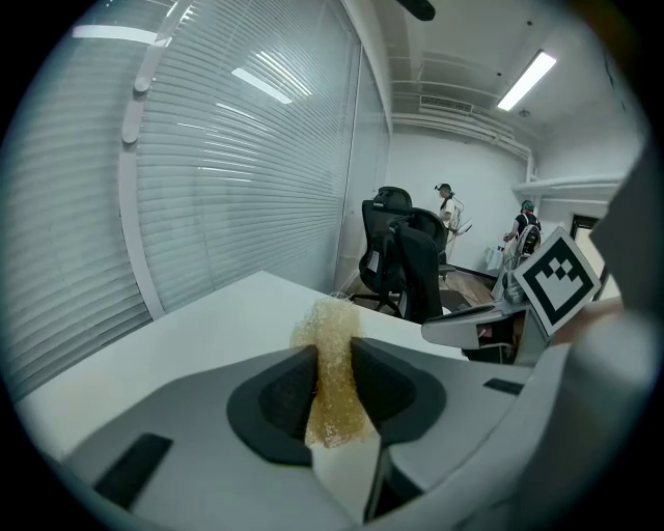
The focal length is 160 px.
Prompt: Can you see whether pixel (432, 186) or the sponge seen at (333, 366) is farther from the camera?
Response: pixel (432, 186)

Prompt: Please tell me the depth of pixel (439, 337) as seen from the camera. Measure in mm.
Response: 147 mm

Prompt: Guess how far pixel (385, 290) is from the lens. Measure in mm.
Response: 1149 mm

